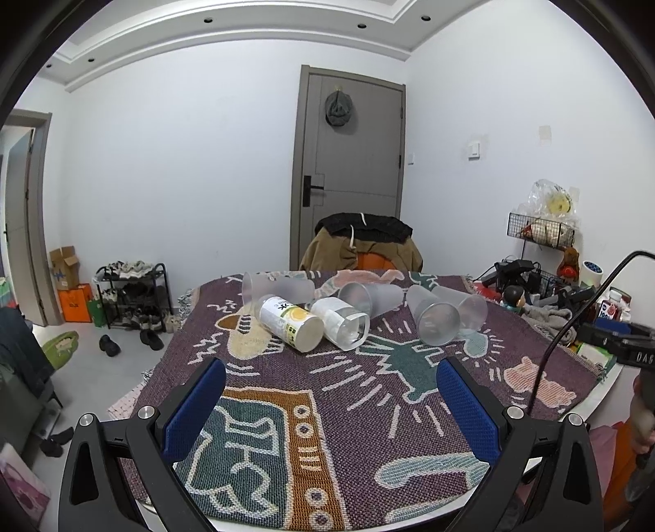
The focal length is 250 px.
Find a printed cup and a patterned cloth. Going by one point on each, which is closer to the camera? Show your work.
Printed cup: at (292, 323), depth ≈ 38.8 cm
Patterned cloth: at (328, 409), depth ≈ 28.5 cm
Depths: 28.5 < 38.8
Answer: patterned cloth
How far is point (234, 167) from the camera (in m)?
1.617
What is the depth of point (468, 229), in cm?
123.2
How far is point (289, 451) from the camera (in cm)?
22.3
